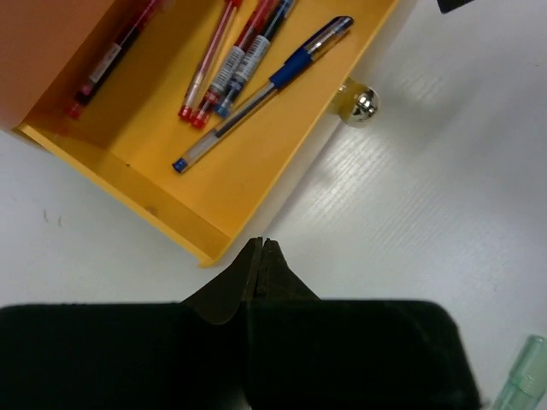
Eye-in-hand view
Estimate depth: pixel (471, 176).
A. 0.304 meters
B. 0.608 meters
A. 0.304 meters
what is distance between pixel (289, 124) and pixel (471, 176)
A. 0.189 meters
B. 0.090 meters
A. 0.189 meters
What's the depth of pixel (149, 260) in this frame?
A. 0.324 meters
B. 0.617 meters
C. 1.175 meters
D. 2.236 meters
A. 0.324 meters
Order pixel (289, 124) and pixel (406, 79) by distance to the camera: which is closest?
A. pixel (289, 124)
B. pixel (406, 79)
A. pixel (289, 124)
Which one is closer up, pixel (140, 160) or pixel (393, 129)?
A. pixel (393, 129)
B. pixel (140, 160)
B. pixel (140, 160)
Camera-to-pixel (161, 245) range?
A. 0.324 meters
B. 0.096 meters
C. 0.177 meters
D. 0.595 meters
A. 0.324 meters
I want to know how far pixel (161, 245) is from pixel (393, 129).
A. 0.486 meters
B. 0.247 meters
B. 0.247 meters
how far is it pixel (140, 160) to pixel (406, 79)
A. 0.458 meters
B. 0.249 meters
B. 0.249 meters
